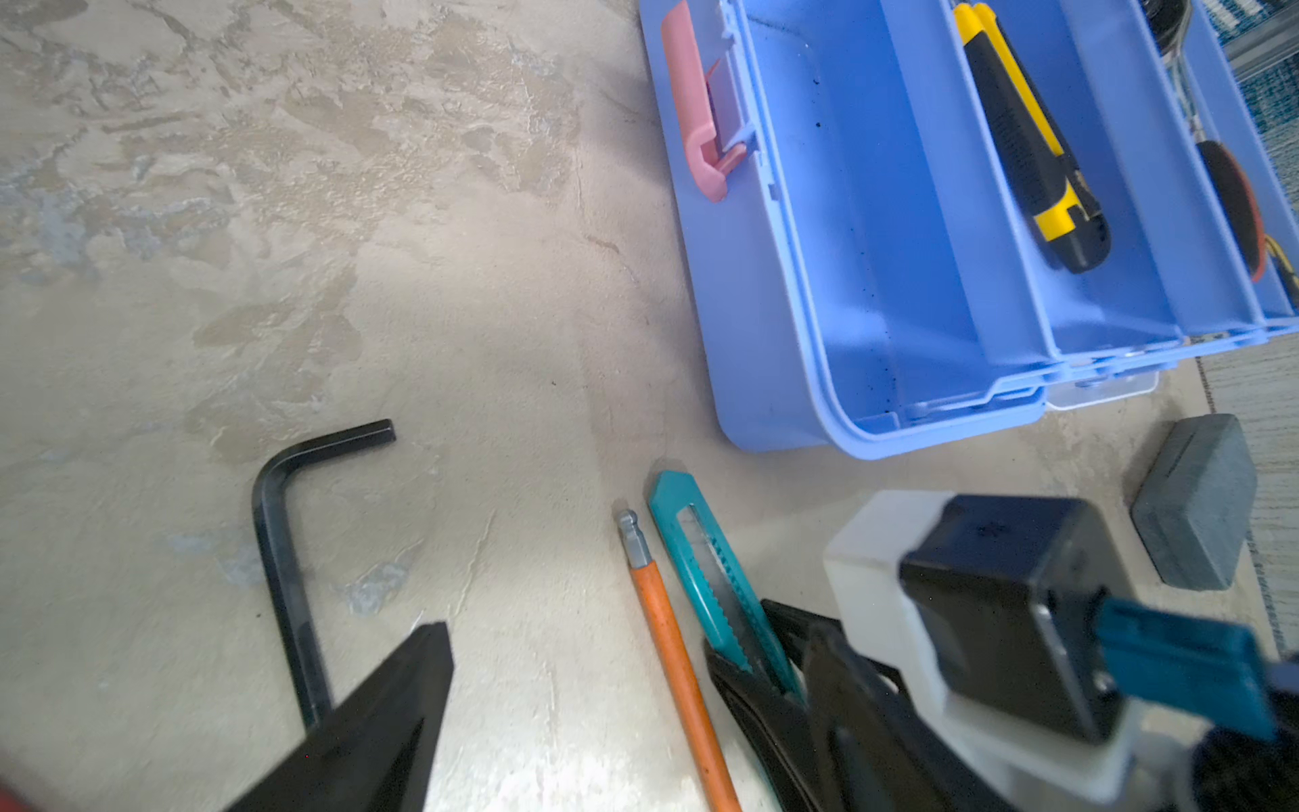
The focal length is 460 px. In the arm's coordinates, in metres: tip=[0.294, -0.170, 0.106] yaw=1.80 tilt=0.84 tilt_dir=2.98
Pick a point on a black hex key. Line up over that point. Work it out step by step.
Black hex key: at (281, 535)
Going straight down, the gripper lands at: (525, 602)
Offset right in the picture ≈ -0.081 m
Offset up in the picture ≈ 0.023 m
Picture right, in the arm's axes = (cos(yaw), sin(yaw)) = (cos(1.80), sin(1.80)) = (-0.227, 0.974)
Picture up, in the arm's axes = (-sin(yaw), cos(yaw)) = (-0.974, -0.227)
Move = offset right × picture right + offset up × picture up = -0.081 × (-0.227, 0.974) + 0.023 × (-0.974, -0.227) = (-0.004, -0.084) m
Target = tip + move = (0.294, -0.170) + (-0.004, -0.084) = (0.290, -0.254) m
Length of the move = √((-0.004)² + (-0.084)²) = 0.084 m
Lined up before the move (within 0.02 m)? 0.084 ≥ 0.02, so no
